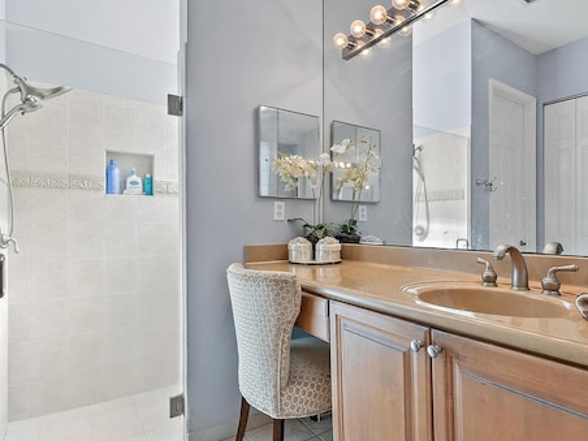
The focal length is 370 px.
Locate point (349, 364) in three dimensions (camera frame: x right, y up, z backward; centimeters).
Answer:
(18, -46, -117)

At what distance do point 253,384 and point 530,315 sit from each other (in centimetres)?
100

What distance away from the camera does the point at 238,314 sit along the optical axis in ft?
4.76

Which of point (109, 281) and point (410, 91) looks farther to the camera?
point (109, 281)

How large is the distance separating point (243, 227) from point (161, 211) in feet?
2.98

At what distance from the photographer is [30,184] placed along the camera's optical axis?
2246 millimetres

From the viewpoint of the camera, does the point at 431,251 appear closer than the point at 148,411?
Yes

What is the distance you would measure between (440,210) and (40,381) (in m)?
2.38

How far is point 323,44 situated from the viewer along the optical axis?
7.21 feet

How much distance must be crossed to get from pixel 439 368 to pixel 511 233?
747mm

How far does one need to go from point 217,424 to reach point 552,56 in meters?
2.10

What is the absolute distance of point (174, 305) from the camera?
81.6 inches

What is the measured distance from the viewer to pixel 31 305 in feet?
7.41

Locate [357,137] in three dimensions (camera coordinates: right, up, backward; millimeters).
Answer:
(375, 482, -2141)

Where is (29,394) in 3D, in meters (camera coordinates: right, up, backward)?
(-1.45, -0.97, -2.20)

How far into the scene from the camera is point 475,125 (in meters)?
1.51

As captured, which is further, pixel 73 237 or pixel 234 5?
pixel 73 237

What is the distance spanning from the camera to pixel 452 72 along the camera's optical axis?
166cm

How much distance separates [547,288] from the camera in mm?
1042

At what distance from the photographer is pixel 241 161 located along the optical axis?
1927 millimetres

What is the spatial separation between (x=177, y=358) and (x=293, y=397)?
85cm

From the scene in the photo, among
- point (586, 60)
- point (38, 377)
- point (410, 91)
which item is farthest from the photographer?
point (38, 377)

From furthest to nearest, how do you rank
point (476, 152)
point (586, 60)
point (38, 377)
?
1. point (38, 377)
2. point (476, 152)
3. point (586, 60)
